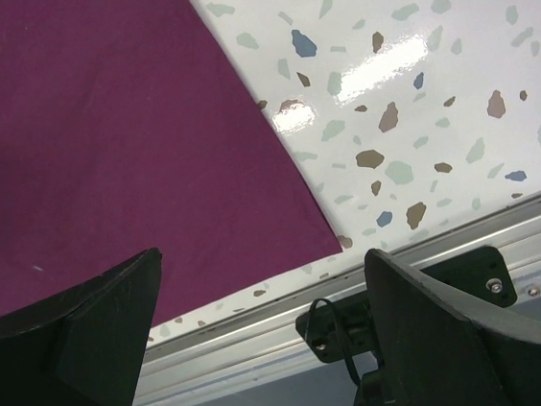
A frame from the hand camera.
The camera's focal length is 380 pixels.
Need to know the nearer one: the surface at <420, 6> or the surface at <393, 131>. Reply in plain English. The surface at <420, 6> is in front.
Need to know the nearer one: the surface at <38, 369> or the surface at <500, 200>. Reply in plain English. The surface at <38, 369> is in front.
Need to know the nearer one: the surface at <35, 33> or the surface at <234, 331>. Reply in plain English. The surface at <35, 33> is in front.
Camera distance of the surface at <191, 261> in cm? Reply in plain English. The depth is 35.4cm.
How much distance lies between the surface at <234, 331> and the surface at <38, 369>, point to point in cm? Reply in plain English. Approximately 34.7cm.
